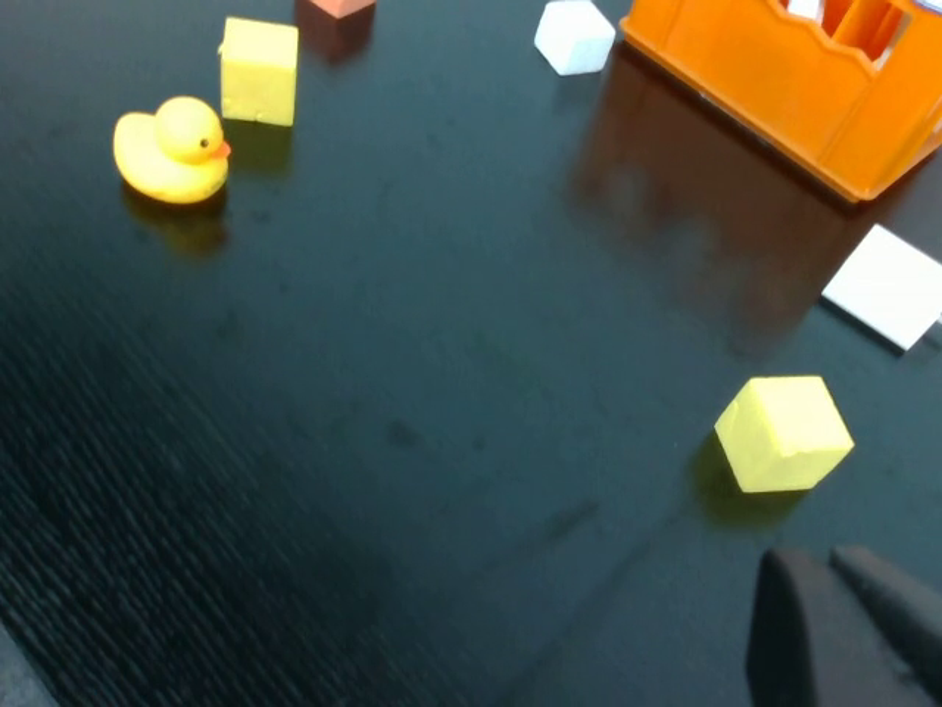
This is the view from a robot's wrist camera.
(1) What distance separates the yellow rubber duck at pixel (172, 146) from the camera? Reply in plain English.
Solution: 0.392 m from the camera.
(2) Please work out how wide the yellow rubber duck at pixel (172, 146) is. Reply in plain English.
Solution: About 0.048 m, judging by the image.
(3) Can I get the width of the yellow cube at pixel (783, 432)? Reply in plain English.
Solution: It measures about 0.050 m.
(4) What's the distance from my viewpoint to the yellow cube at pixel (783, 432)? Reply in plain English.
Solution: Its depth is about 0.362 m.
